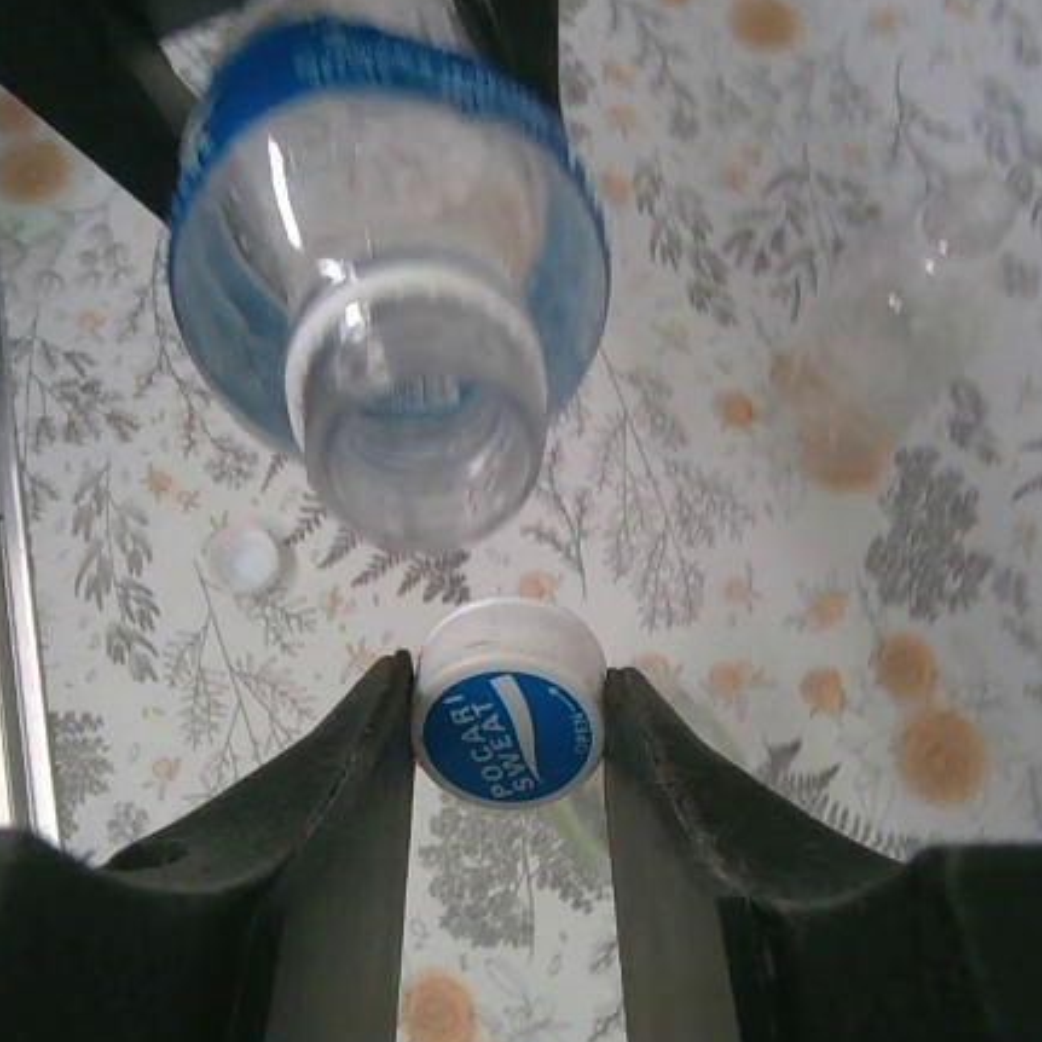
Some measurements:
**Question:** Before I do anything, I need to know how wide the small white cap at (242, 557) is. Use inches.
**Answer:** about 1.3 in

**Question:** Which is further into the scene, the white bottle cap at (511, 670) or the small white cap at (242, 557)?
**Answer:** the small white cap

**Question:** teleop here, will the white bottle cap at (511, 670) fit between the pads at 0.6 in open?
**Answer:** no

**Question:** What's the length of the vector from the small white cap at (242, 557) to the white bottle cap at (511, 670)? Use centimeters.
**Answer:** about 32.3 cm

